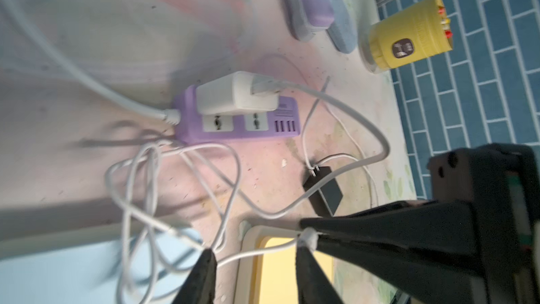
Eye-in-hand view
Stretching a string straight from the camera to each, which of the purple power strip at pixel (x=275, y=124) or the white adapter needs more string? the purple power strip
Using a camera frame where z increases straight out from the lens, is the z value of the purple power strip smaller than that of the white adapter? no
